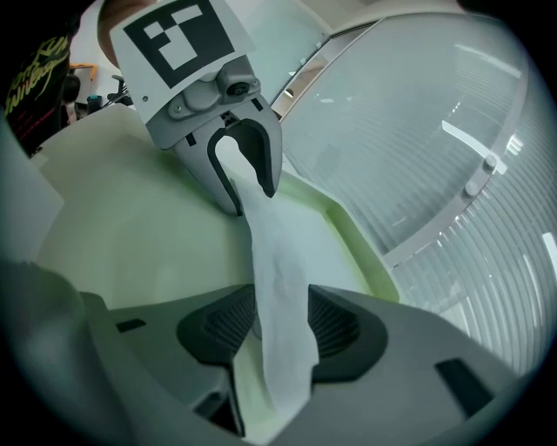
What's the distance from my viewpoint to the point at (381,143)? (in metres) 0.283m
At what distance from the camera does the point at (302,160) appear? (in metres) 0.556m
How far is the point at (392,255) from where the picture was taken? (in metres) 0.220m
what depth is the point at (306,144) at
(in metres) 0.551m
